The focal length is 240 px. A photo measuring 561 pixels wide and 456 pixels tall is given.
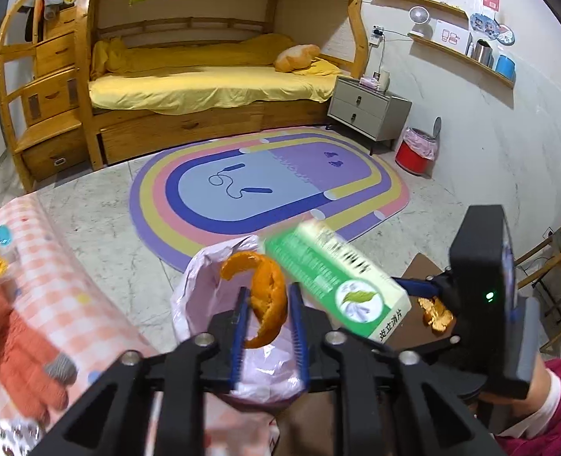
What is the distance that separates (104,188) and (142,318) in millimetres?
676

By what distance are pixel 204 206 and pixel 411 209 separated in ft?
3.324

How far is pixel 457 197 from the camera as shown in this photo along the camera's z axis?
1413 millimetres

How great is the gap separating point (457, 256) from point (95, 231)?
0.962 metres

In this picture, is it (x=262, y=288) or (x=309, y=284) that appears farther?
(x=309, y=284)

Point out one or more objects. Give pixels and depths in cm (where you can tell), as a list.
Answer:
- red bin (416, 156): 137.2 cm
- rainbow rug (269, 184): 103.9 cm
- pink-bag-lined bin (207, 285): 38.9 cm
- curled orange peel (269, 301): 10.9 cm
- pink checked cloth (54, 266)
- orange glove (23, 348)

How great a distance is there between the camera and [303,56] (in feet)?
5.212

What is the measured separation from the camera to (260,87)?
3.989ft

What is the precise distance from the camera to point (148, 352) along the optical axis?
172mm

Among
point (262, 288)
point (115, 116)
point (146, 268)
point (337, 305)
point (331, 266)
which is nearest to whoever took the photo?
point (262, 288)

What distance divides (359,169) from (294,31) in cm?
189.2

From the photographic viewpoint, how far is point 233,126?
1.299 m

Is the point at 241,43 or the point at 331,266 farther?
the point at 241,43

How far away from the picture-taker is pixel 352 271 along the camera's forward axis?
8.89 inches

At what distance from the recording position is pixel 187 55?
1.589 m

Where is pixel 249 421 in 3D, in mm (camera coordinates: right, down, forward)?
(-24, 162, 153)

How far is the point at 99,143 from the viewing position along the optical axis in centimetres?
88.1

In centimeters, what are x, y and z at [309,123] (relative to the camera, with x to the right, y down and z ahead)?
(21.3, -76.2, 163.6)
